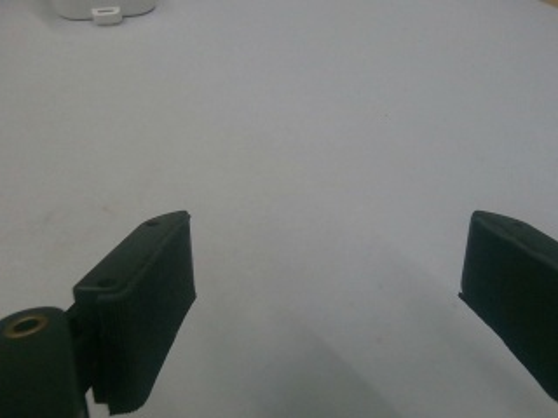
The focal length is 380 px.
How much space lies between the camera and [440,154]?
0.683 feet

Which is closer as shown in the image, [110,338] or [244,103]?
[110,338]

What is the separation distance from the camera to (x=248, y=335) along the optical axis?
138 mm

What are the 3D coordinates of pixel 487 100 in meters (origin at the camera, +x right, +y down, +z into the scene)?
(0.137, -0.072, 0.246)

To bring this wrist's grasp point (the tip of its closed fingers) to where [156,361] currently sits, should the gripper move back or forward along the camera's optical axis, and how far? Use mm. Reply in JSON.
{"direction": "back", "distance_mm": 39}

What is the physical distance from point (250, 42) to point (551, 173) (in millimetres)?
207

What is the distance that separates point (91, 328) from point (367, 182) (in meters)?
0.15

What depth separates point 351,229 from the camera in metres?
0.17

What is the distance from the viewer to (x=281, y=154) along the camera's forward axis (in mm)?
198

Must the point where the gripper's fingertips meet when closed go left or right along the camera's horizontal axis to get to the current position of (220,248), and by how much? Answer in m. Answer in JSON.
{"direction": "left", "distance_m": 0.035}

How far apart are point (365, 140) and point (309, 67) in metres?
0.08

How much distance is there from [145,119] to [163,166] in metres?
0.04

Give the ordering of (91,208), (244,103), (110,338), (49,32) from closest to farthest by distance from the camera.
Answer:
1. (110,338)
2. (91,208)
3. (244,103)
4. (49,32)

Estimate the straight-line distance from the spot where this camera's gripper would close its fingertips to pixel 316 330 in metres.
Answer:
0.05

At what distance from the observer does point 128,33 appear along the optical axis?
26.4 cm

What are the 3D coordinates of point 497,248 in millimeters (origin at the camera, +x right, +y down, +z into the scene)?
(48, 9, 83)

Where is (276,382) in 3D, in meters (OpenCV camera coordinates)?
(-0.001, 0.059, 0.128)

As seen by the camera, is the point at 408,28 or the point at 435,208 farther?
the point at 408,28

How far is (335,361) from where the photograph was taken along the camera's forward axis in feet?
0.44

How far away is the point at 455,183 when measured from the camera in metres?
0.19

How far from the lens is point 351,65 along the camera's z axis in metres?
0.26

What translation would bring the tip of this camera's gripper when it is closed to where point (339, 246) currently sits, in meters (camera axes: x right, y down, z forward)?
(0.015, 0.010, 0.052)

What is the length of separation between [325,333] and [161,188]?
0.10 m

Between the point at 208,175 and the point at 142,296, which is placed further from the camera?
the point at 208,175

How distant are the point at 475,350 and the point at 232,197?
0.386ft

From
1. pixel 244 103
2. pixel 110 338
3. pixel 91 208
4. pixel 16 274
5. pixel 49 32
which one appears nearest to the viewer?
pixel 110 338

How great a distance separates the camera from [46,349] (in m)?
0.05
